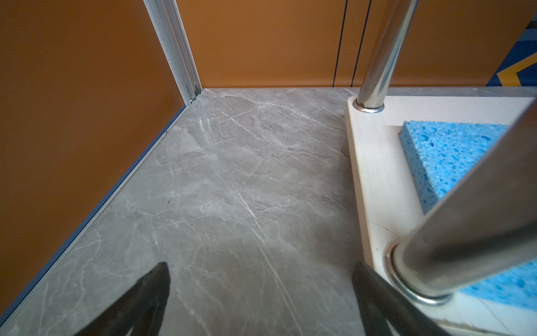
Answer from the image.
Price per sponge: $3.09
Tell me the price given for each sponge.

Each sponge is priced at $3.09.

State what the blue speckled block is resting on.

The blue speckled block is resting on a white board with metal posts.

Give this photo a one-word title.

Shelf

Is the shelf post at pixel column 465, row 227 on the left or right of the gripper as seen in the photo?

Pretty sure it's right.

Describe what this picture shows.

A gripper's dark fingers reach over a grey marble-patterned surface enclosed by orange-brown panels, beside a white board with shiny metal posts and a blue speckled block on it.

